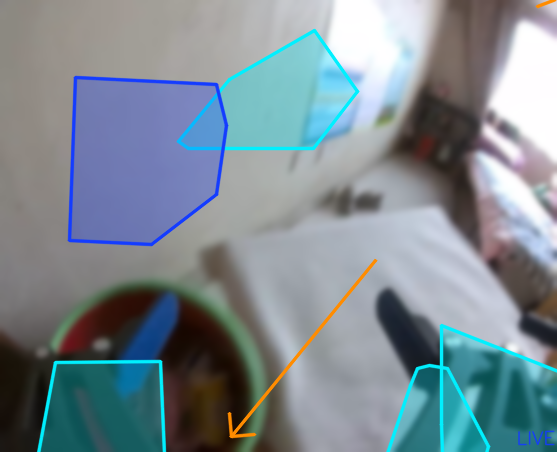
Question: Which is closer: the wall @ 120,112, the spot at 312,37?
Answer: the wall @ 120,112

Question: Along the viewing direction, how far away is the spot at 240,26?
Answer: 35.7cm

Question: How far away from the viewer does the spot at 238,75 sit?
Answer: 44.2cm

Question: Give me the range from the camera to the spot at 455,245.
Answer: 46.0cm

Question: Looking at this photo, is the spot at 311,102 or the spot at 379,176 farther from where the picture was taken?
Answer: the spot at 379,176

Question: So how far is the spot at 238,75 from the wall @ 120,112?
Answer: 25.9cm

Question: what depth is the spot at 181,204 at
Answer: 53.5cm

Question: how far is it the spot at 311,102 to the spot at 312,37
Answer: 22.2cm

